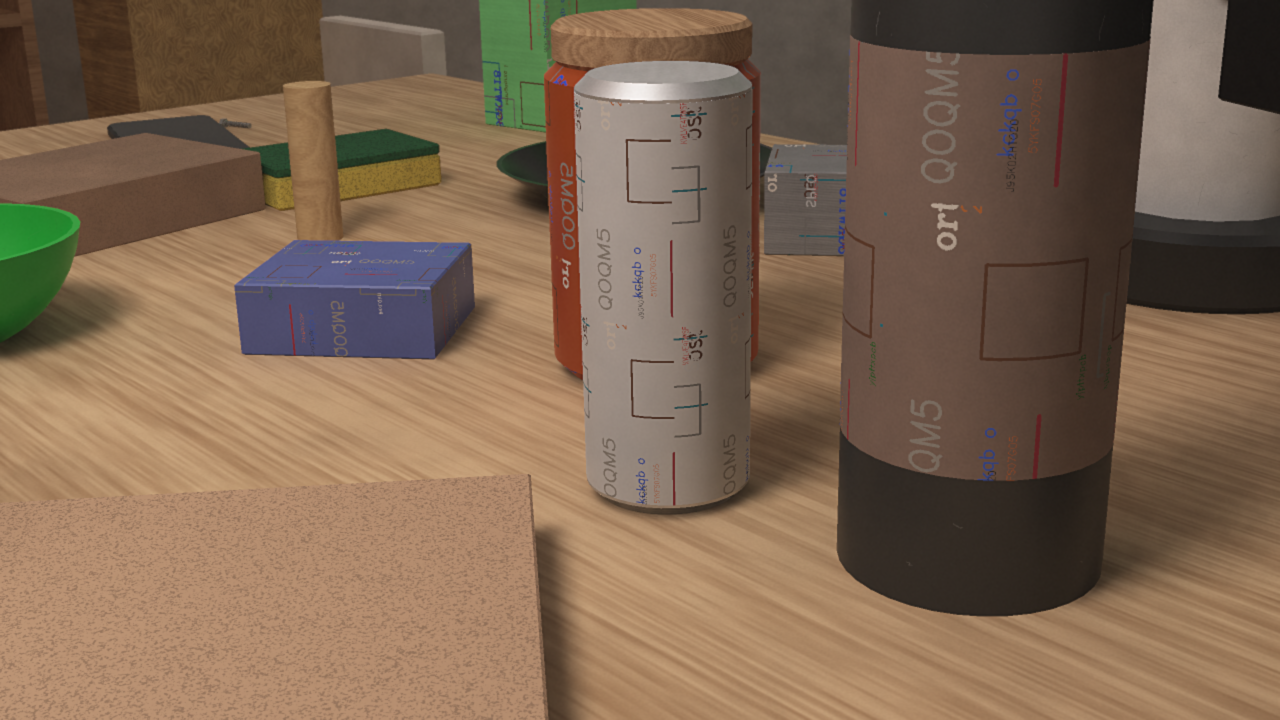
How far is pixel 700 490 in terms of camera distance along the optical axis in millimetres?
470

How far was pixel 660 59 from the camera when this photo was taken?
53.4cm

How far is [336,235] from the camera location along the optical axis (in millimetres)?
802

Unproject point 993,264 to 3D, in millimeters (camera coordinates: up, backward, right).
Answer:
(24, -378, 88)

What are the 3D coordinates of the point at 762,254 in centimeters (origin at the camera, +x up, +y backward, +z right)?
(5.3, -76.2, 6.1)

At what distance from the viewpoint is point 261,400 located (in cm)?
57.8

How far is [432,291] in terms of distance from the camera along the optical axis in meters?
0.61

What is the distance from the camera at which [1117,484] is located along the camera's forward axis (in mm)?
490

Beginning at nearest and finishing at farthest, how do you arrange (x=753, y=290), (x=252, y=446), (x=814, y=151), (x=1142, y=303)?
(x=252, y=446) → (x=753, y=290) → (x=1142, y=303) → (x=814, y=151)

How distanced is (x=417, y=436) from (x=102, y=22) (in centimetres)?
214.7

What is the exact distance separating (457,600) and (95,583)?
96mm

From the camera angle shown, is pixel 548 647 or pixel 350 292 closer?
pixel 548 647

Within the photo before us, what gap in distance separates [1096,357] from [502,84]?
0.76 metres

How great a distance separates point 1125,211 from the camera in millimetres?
388

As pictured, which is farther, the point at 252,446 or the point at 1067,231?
the point at 252,446

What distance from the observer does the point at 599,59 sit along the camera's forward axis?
53.8 centimetres

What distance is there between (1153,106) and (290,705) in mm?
488
